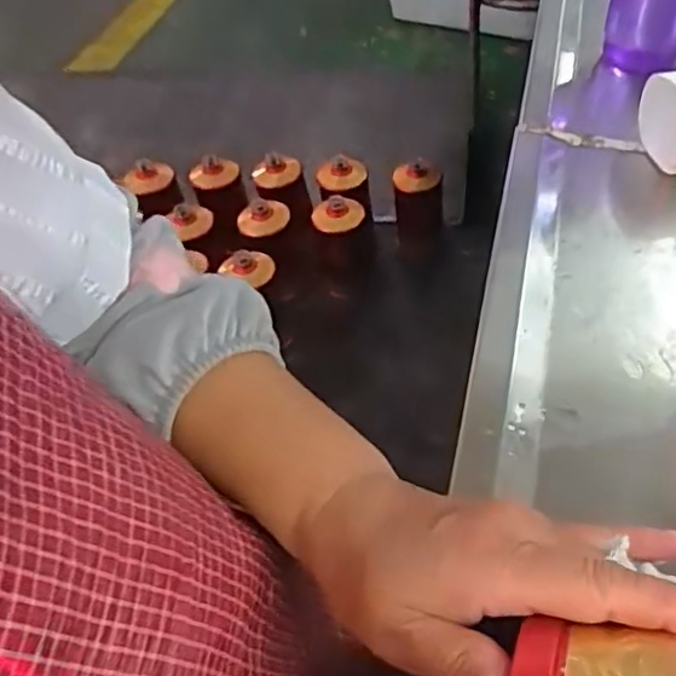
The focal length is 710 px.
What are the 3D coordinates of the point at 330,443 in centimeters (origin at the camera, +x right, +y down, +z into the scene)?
(-0.1, 4.5, 30.3)

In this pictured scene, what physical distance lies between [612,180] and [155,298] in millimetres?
381

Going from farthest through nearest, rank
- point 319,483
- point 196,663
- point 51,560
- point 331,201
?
point 331,201 > point 319,483 > point 196,663 > point 51,560

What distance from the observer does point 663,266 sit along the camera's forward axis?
1.497ft

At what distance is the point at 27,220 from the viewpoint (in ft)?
0.93

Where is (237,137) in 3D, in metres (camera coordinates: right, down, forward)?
(-0.241, -0.519, 1.927)

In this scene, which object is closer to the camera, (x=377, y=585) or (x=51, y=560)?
(x=51, y=560)

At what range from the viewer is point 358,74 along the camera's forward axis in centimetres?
189.5

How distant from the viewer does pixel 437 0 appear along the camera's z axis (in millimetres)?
2135

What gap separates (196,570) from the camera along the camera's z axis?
246 millimetres

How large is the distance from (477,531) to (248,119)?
1.84 meters

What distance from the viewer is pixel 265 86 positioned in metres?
2.14

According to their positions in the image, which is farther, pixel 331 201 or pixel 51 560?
pixel 331 201

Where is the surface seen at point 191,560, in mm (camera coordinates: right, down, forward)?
(-46, 74, 245)

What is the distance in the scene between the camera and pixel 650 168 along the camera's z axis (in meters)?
0.53

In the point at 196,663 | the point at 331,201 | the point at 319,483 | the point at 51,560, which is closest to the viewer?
the point at 51,560

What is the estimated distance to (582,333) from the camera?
43.0 cm

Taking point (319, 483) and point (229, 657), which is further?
point (319, 483)

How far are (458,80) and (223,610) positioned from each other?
160.0 centimetres

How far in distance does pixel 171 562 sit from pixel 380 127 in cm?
172.2

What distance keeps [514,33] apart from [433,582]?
2054mm

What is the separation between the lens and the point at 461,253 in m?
1.31

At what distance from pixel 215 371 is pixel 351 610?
12.5cm
